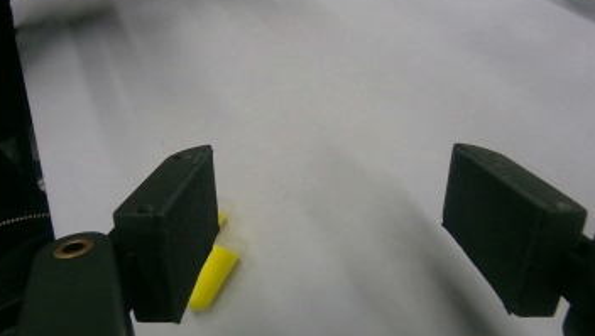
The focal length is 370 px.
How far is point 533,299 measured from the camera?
0.070m

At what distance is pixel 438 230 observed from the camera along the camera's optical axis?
125 millimetres

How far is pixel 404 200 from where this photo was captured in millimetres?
134

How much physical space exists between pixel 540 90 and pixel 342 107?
77 mm

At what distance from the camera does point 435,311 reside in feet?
0.369

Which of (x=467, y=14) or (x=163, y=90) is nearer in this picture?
(x=467, y=14)

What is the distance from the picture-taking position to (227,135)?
0.583 feet

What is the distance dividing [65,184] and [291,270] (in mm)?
142

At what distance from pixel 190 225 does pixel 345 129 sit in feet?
0.296

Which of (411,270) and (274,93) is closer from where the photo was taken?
(411,270)

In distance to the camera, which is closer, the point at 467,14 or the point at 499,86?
the point at 499,86

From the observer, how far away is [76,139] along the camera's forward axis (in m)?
0.215

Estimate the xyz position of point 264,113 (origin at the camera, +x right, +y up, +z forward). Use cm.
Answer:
(-1.6, 2.6, 17.7)

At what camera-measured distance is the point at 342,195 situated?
5.63 inches

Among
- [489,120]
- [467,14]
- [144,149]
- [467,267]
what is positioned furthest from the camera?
[144,149]

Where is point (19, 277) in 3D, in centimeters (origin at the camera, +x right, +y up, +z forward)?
(-15.9, -6.3, 20.9)

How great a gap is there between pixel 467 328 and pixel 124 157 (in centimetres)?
17.5

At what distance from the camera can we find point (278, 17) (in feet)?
0.691

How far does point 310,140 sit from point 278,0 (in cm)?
10.5

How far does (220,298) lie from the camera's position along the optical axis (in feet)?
0.450

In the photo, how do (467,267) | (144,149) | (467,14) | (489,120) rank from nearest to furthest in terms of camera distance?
(467,267), (489,120), (467,14), (144,149)

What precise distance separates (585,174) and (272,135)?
0.119 metres

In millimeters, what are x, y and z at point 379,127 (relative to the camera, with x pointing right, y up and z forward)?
(34, 17, 153)
